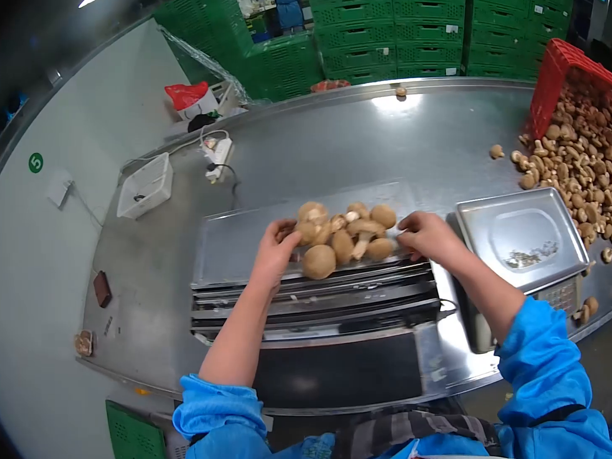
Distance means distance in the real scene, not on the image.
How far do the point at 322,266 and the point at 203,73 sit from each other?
7.060ft

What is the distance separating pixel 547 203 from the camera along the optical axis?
0.421m

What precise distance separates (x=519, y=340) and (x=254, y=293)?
356 millimetres

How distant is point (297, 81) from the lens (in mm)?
1946

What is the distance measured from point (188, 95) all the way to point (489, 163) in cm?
179.7

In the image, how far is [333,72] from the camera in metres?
1.844

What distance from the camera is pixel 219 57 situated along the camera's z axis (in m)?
1.780

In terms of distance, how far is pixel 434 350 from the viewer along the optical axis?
0.386 metres

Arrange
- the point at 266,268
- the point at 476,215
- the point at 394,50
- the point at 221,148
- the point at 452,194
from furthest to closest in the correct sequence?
the point at 394,50 → the point at 221,148 → the point at 452,194 → the point at 476,215 → the point at 266,268

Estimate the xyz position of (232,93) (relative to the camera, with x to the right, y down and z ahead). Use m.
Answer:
(-0.629, -1.093, 1.821)

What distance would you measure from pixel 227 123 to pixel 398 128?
74.0cm

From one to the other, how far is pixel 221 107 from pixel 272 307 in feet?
5.662

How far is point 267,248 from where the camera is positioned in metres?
0.382

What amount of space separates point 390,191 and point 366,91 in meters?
0.681

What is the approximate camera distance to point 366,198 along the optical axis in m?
0.507

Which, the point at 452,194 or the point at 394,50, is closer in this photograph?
the point at 452,194

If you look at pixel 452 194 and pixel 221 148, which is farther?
pixel 221 148

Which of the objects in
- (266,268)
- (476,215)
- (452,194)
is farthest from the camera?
(452,194)

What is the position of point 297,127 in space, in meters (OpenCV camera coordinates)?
(-0.040, -0.400, 0.955)

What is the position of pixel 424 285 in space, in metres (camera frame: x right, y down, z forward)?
(0.196, 0.095, 0.392)

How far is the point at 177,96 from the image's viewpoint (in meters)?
1.448

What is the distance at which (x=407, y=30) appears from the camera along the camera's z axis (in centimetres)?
141.2
